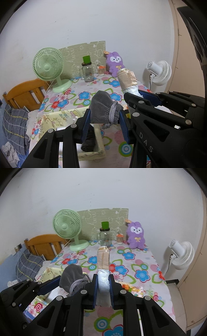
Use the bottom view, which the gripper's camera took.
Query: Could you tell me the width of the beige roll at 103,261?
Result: 0.7 in
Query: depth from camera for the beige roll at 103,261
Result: 4.5 in
